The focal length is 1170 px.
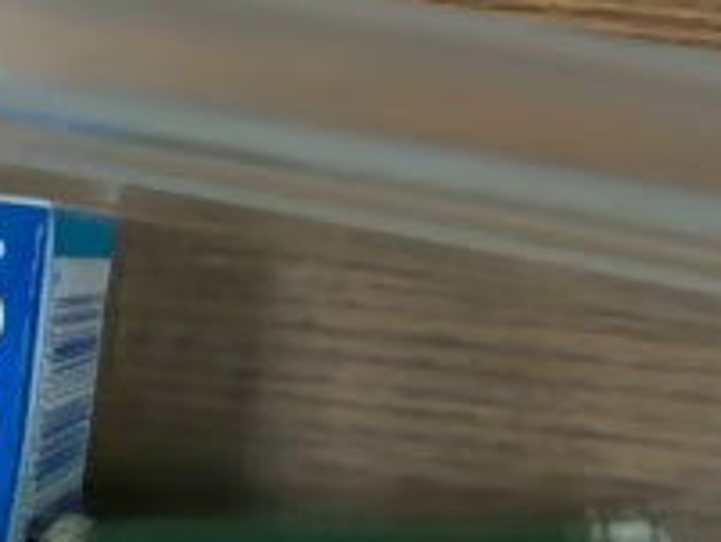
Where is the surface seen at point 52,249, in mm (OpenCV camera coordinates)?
(-28, -2, 105)

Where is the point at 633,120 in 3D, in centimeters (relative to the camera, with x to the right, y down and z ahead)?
(3.1, -1.7, 13.8)

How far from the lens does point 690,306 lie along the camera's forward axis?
5.39 inches

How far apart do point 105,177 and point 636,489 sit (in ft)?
0.240

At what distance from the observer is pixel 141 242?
14.0cm

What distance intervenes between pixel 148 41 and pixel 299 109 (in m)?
0.019

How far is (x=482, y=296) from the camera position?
0.453 ft

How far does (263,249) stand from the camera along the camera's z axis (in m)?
0.139

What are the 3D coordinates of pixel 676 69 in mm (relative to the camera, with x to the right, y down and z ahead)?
(36, -23, 138)

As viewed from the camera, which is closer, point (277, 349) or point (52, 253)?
point (52, 253)

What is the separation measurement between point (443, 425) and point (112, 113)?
0.177 feet

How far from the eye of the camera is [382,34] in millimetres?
139

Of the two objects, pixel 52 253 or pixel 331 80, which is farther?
pixel 331 80

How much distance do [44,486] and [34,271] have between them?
23 millimetres

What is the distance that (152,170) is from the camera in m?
0.140

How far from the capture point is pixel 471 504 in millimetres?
138

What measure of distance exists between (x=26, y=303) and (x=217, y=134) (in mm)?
42

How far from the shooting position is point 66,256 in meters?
0.110

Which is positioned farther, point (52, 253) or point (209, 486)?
point (209, 486)

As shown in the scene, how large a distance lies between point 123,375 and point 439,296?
39 millimetres

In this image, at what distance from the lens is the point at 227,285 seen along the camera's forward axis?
0.139m
